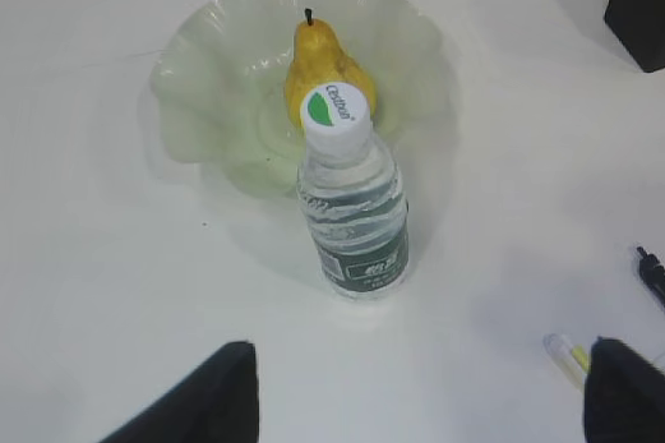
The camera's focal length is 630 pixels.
1. Tell me the sideways distance I'd have to cover to line up with the pear at pixel (317,56).
Left: 68 mm
2. Compute the distance from the fingertips to the bottle at pixel (355,203).
209 mm
3. Tell me if the plate at pixel (206,102) is further right than the fingers.
No
